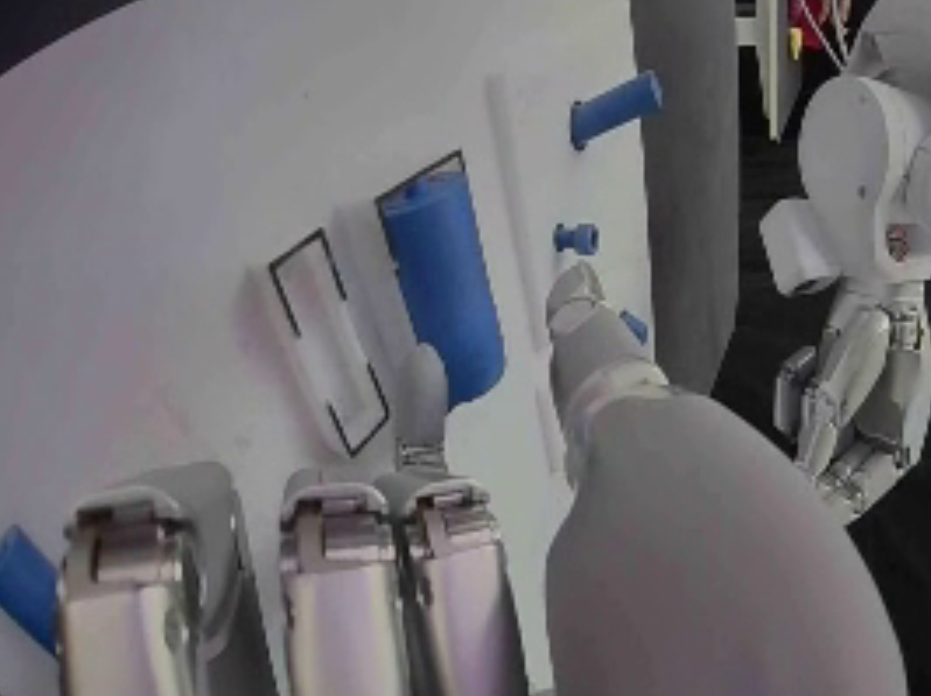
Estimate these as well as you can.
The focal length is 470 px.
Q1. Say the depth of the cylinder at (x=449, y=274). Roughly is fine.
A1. 14 cm

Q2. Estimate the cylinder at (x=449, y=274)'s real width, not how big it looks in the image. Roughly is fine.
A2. 3 cm

